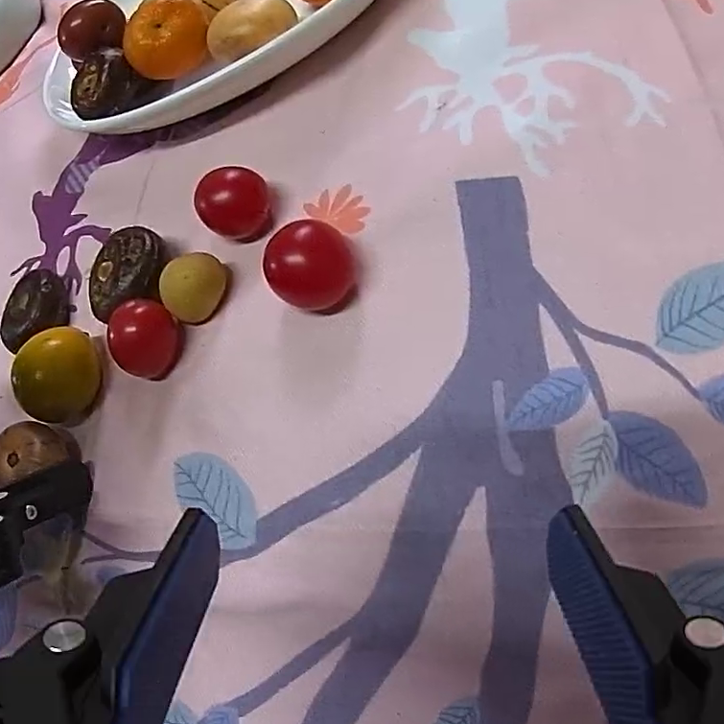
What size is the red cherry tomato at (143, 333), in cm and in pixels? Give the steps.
True size: about 2.9 cm
Edge pixels: (133, 374), (153, 301)
Size in the image = sqrt((153 - 133)^2 + (374 - 301)^2) = 76 px
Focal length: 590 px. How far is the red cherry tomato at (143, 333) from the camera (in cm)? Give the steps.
Depth = focal length * true size / size in the image = 590 * 2.9 / 76 = 22.5 cm
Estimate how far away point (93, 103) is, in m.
0.256
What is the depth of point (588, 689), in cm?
13.9
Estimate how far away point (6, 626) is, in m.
0.208
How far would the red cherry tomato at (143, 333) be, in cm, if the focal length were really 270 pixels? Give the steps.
Depth = focal length * true size / size in the image = 270 * 2.9 / 76 = 10.3 cm
